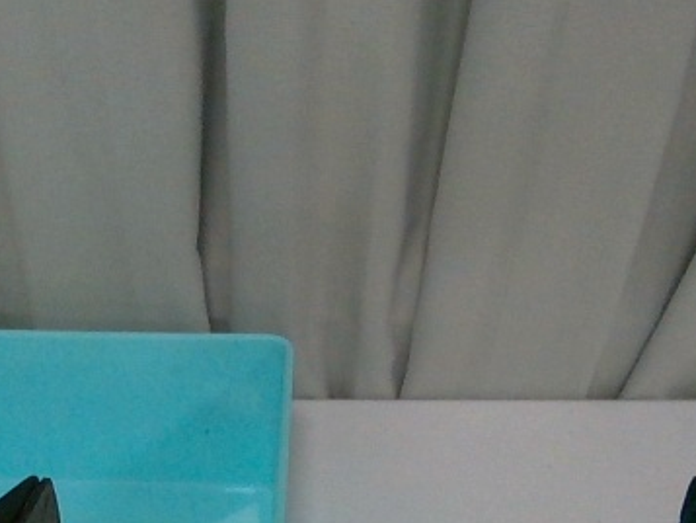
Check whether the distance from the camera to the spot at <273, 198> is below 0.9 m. Yes
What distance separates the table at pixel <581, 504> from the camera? 0.457 m from the camera.
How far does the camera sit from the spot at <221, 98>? Somewhere near 0.413 m.
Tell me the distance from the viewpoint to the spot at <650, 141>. That's 0.428 m.
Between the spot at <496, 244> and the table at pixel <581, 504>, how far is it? roughly 0.160 m
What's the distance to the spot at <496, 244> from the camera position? Around 0.461 m.
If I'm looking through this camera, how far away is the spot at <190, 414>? I'd say 0.423 m.
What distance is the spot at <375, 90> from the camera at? 0.412 m from the camera.
